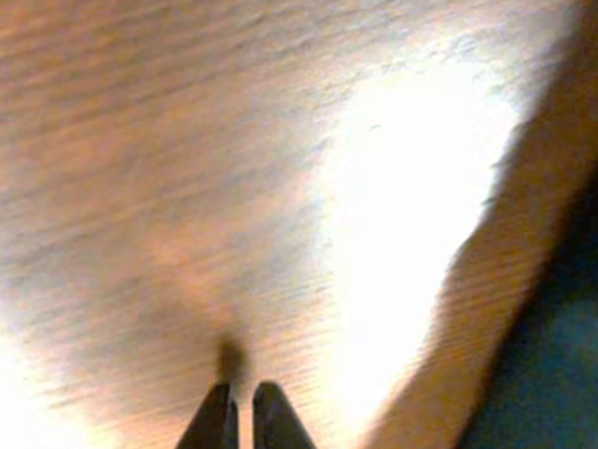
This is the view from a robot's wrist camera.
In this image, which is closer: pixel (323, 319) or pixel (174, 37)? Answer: That would be pixel (174, 37).
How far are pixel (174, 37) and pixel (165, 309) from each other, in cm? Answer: About 4.2 cm, straight-line.
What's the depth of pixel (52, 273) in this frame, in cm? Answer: Close to 7.8 cm.
